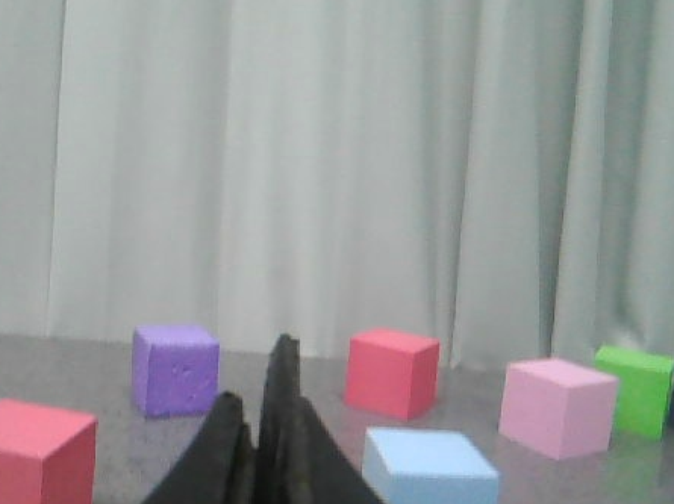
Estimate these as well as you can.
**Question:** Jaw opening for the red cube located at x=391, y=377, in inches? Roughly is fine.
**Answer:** About 3 inches across.

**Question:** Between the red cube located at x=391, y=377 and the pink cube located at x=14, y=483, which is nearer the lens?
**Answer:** the pink cube

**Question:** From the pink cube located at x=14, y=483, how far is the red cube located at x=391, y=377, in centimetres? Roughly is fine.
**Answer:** Approximately 36 centimetres.

